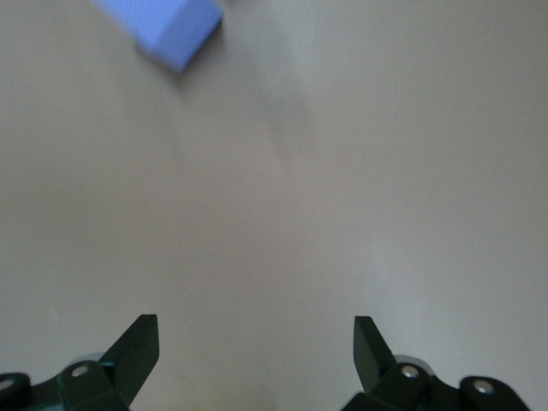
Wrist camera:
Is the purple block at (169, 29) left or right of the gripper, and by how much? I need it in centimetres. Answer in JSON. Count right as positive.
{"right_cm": -6.9}
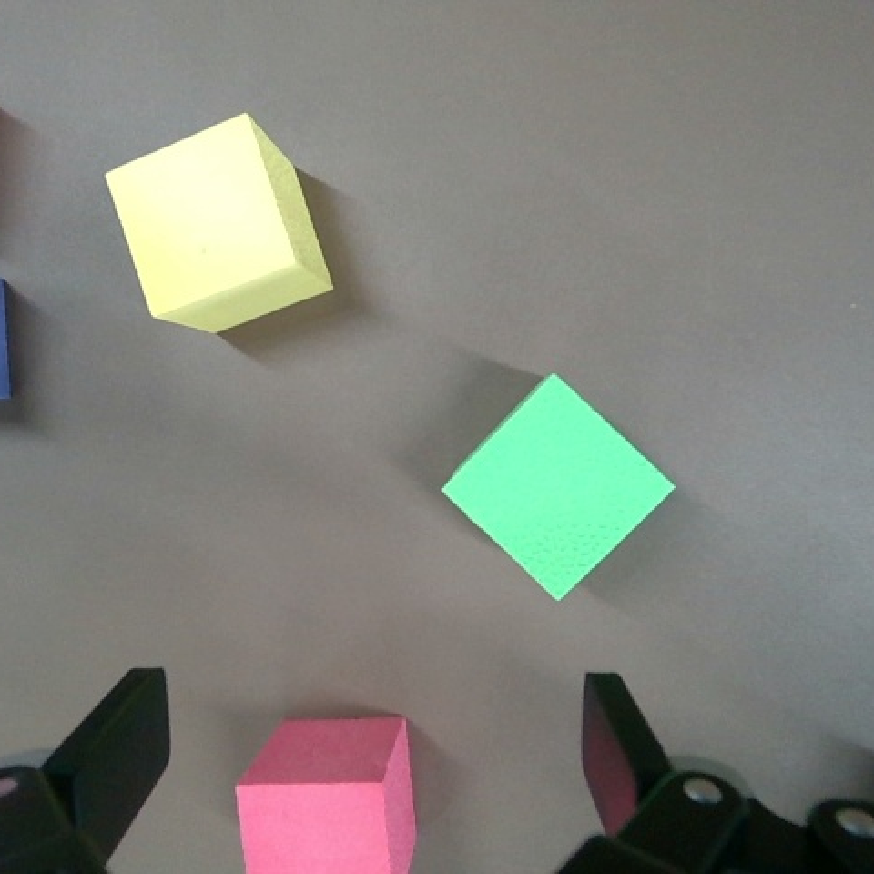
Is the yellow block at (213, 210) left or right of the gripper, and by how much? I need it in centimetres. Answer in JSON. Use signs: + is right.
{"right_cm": -6.9}
